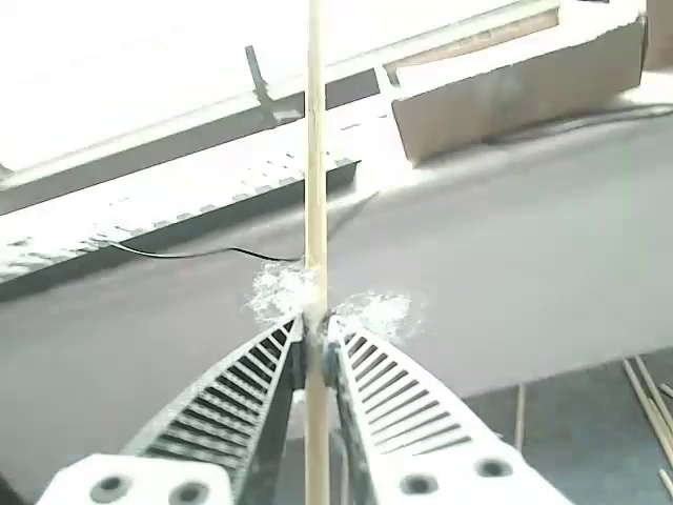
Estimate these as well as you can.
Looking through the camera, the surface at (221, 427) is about ninety-two millimetres away.
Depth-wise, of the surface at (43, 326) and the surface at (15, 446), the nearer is the surface at (43, 326).
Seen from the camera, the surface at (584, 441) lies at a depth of four hundred ninety-six millimetres.
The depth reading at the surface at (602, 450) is four hundred eighty millimetres.
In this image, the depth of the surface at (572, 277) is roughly five hundred thirty-nine millimetres.
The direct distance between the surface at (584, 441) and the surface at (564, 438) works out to nineteen millimetres.
